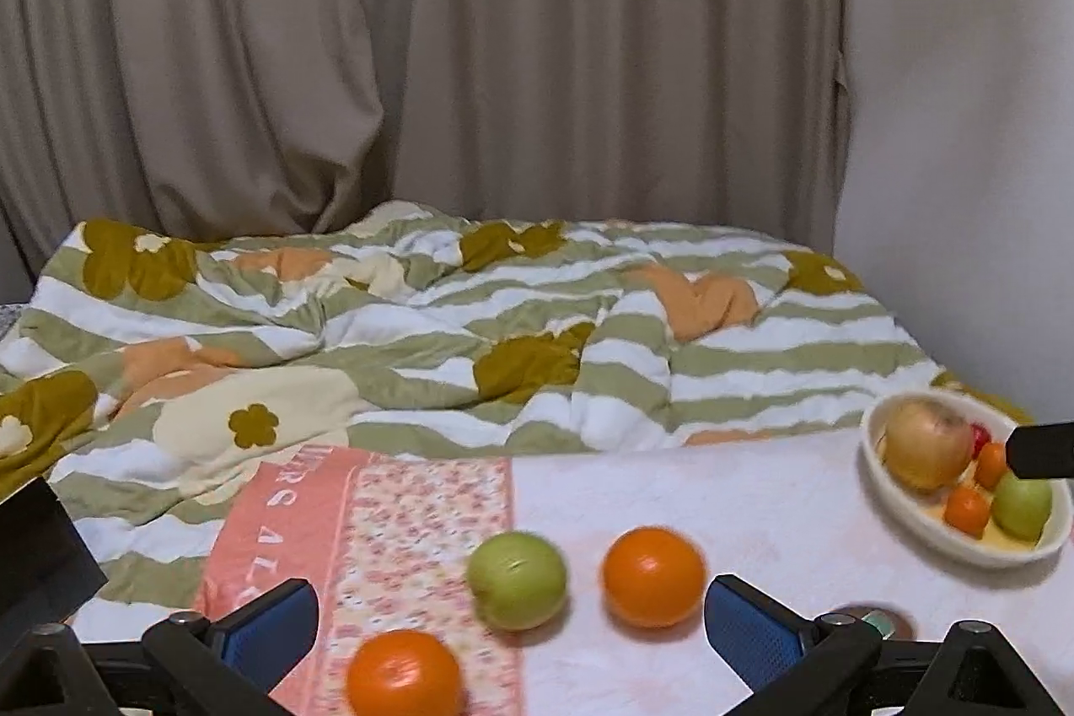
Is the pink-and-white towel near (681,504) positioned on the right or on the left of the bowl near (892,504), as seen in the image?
left
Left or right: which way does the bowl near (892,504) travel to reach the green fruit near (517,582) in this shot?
left
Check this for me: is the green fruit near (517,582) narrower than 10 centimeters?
yes
